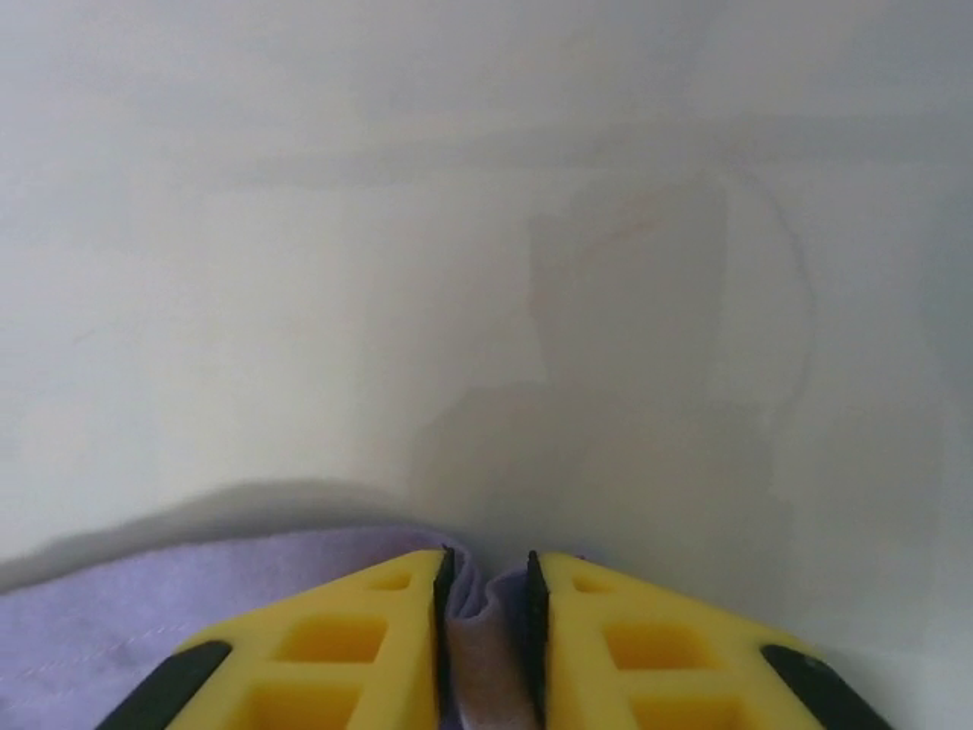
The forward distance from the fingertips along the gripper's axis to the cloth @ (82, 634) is 0.5 cm.
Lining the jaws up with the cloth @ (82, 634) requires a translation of 7.5 cm to the left and 2.1 cm down.
